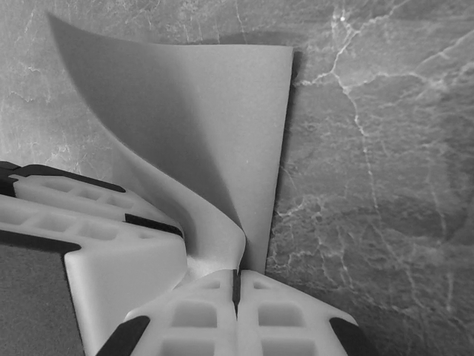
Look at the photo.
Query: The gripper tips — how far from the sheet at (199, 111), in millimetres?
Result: Close to 57 millimeters.
